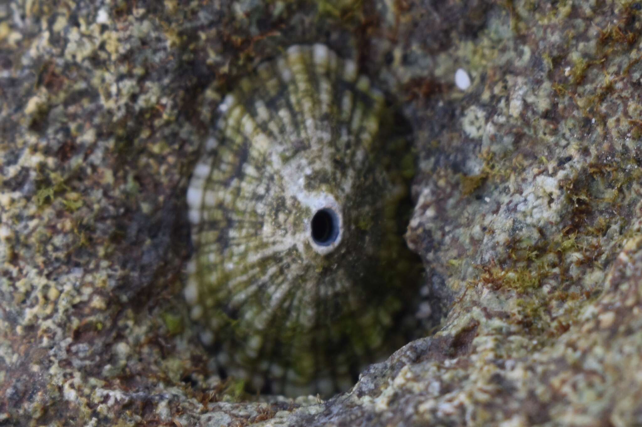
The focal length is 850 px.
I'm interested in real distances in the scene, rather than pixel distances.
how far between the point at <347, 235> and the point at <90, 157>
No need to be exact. About 2 centimetres, straight-line.
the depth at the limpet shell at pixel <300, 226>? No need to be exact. Depth: 7 centimetres.
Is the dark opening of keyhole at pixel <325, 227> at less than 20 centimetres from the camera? yes
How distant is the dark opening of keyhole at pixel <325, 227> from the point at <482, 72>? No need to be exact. Approximately 2 centimetres.
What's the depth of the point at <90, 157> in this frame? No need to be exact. The depth is 7 centimetres.
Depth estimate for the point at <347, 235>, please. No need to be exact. 7 centimetres.
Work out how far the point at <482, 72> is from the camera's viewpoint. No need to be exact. Its depth is about 7 centimetres.
